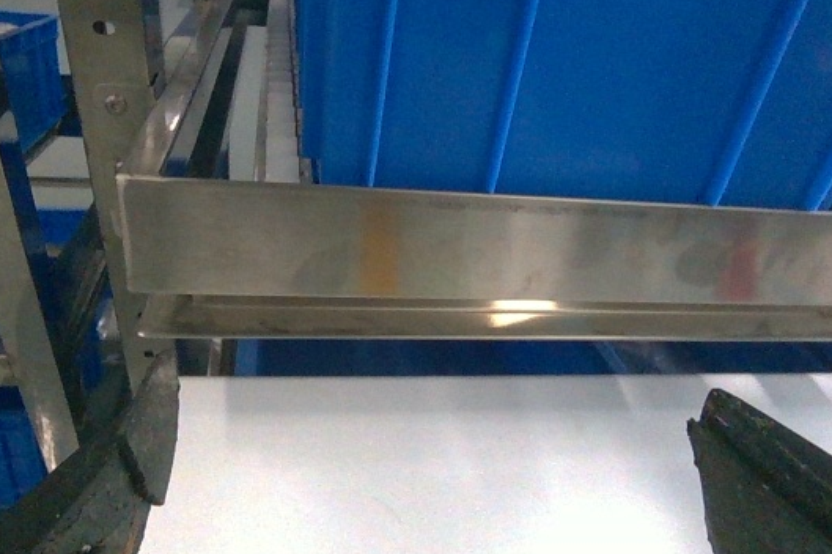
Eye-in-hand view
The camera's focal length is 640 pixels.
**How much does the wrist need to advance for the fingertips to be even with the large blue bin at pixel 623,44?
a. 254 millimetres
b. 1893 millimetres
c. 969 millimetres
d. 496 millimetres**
a.

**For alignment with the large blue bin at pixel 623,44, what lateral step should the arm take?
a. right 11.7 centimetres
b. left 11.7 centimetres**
a.

